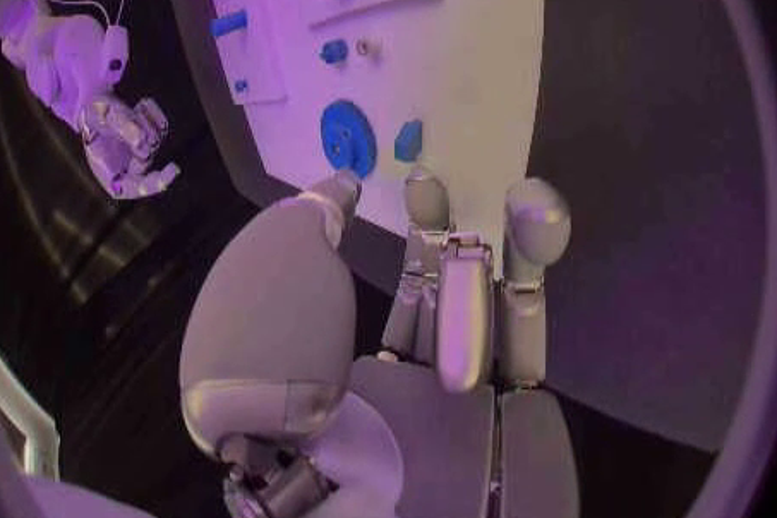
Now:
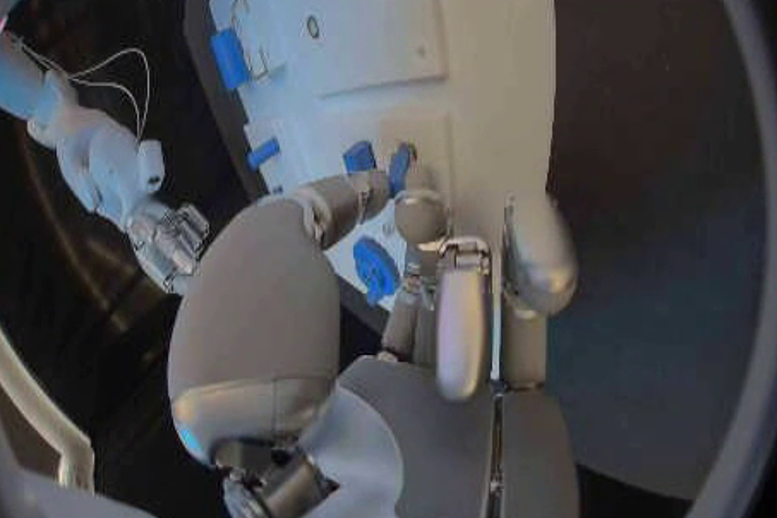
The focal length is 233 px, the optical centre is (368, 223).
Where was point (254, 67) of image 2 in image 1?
out of view
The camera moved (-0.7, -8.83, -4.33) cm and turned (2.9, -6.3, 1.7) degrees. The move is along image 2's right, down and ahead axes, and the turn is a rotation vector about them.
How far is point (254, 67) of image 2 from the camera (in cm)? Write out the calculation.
Match in image 1: out of view, so can't triangulate
Estimated depth ~ 19.4 cm
